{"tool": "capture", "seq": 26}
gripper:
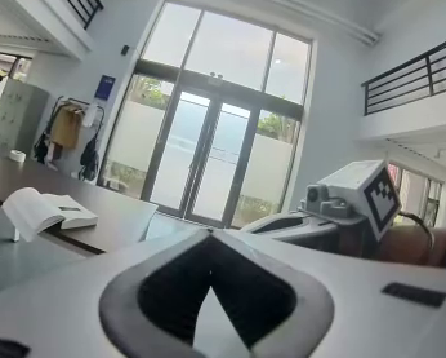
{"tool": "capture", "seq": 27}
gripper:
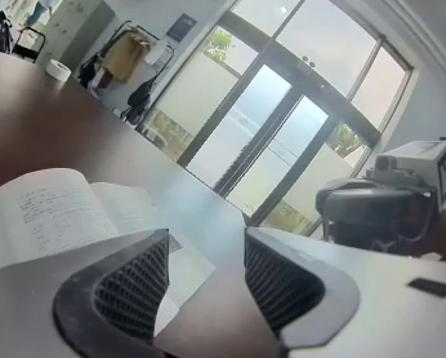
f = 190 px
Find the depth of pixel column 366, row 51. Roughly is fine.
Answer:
Approx. 2.7m.
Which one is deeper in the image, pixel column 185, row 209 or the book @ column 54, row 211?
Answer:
Pixel column 185, row 209.
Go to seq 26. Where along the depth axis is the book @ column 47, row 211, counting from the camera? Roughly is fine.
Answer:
Approx. 0.6m.
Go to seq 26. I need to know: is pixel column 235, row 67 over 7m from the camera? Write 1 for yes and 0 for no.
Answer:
0
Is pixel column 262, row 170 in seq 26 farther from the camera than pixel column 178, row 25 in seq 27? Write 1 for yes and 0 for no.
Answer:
1
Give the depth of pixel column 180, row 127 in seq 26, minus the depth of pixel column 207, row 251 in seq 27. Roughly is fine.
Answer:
3.0m.
